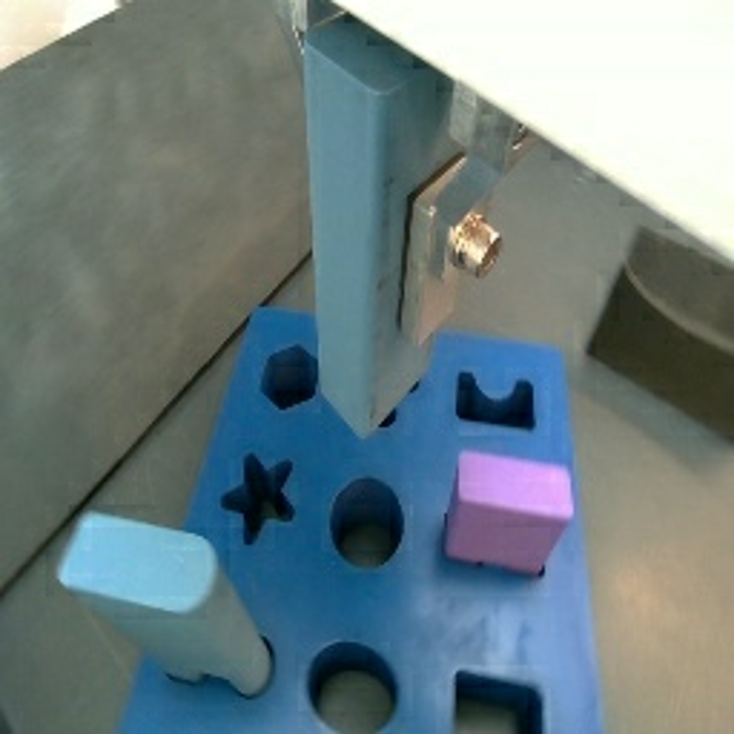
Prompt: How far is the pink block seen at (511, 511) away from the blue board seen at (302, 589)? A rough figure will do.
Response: 11 centimeters

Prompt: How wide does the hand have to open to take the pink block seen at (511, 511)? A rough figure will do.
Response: 5 centimeters

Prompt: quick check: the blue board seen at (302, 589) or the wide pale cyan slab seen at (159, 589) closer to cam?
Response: the wide pale cyan slab

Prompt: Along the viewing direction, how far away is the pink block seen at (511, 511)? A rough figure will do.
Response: 21 centimeters

